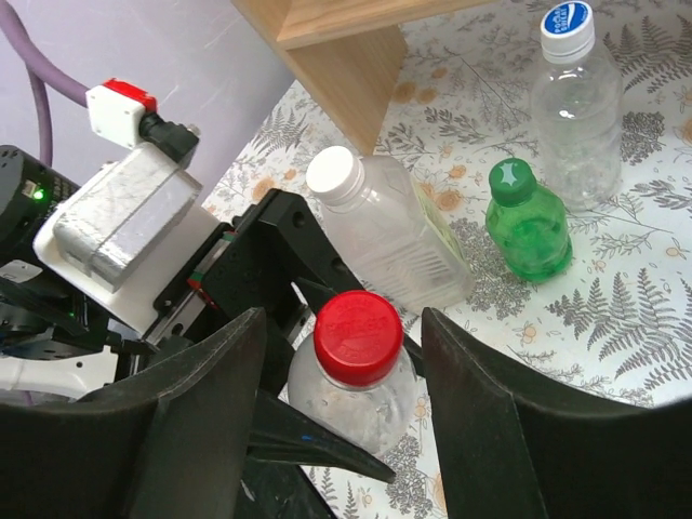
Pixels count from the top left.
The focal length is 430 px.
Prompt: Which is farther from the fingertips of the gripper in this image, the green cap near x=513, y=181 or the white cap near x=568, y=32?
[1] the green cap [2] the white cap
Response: [2]

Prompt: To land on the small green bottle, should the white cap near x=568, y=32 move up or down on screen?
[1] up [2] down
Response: [2]

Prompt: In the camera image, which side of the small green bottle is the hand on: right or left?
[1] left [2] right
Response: [1]

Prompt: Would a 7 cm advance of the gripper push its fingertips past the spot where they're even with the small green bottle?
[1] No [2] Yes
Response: [1]

